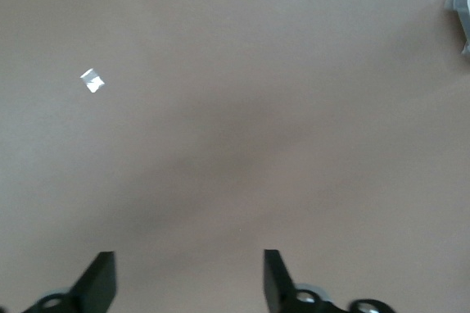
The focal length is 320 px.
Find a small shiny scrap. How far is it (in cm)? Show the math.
Pixel: (92, 81)
Endpoints: (86, 72), (98, 88)
Size in pixels = sqrt((98 - 86)^2 + (88 - 72)^2) = 20 px
Real size ≈ 2.9 cm
Depth = focal length * real size / size in pixels = 320 * 2.9 / 20 = 46.4 cm
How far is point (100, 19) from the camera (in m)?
0.440
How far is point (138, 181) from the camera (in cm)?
51.3
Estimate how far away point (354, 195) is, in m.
0.480
